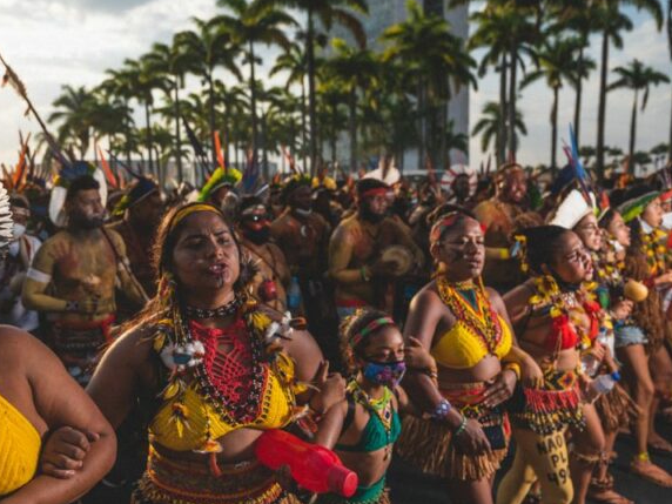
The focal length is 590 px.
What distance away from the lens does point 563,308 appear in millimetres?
3778

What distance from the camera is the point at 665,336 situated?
5.97 m

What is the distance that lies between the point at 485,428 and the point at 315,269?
4.21m

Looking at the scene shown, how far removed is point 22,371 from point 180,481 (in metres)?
0.91

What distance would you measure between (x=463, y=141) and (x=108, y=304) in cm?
6662

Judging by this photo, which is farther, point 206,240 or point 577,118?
point 577,118

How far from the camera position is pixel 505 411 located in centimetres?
365

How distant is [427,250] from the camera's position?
7.52 m

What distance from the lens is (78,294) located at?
448 centimetres

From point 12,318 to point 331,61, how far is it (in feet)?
112

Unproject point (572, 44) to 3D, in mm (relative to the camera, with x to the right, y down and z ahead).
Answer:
(17790, -15766, 45950)

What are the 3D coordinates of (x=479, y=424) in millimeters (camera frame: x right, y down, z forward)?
(794, 963, 3376)

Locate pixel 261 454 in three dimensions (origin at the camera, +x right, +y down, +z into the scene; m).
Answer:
(-0.29, 0.78, 2.27)

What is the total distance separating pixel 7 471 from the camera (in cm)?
154

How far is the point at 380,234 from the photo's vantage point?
6257 mm

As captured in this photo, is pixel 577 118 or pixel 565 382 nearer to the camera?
pixel 565 382

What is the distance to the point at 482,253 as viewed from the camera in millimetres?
3484

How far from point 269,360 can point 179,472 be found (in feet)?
1.85

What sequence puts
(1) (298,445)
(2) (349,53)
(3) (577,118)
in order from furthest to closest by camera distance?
(3) (577,118) > (2) (349,53) > (1) (298,445)

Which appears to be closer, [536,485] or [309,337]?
[309,337]

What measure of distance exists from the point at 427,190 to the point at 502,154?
34544 millimetres

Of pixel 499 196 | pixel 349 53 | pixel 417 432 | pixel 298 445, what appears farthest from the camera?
pixel 349 53

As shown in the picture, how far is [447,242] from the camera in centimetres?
346
